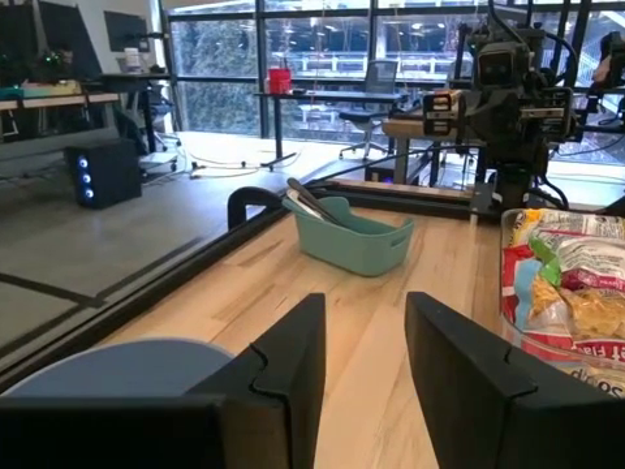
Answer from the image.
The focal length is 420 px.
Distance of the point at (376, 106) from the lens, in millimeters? 4529mm
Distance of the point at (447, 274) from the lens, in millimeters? 521mm
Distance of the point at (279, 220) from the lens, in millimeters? 707mm
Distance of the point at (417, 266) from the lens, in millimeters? 543mm
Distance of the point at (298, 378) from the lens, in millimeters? 64mm
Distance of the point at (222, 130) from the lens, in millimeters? 5417mm
